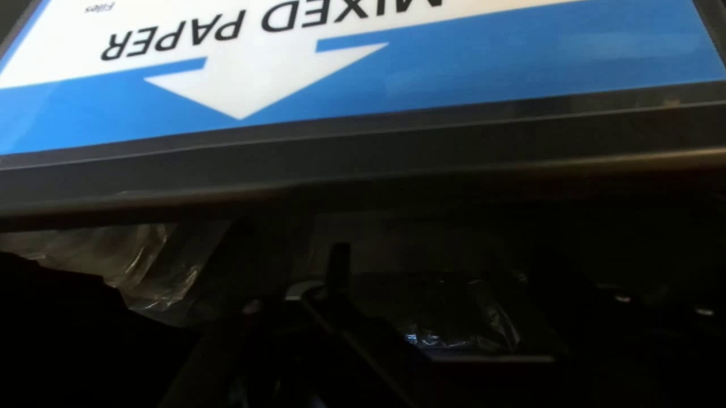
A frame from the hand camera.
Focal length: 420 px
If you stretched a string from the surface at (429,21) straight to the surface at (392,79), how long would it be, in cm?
2.8 centimetres
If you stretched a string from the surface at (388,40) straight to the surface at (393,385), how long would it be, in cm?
11.3 centimetres
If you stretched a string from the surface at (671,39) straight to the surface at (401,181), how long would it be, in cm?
8.8 centimetres
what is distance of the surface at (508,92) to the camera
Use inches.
4.9 inches
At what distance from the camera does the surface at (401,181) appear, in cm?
12.2 centimetres
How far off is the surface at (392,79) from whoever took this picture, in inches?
5.4 inches
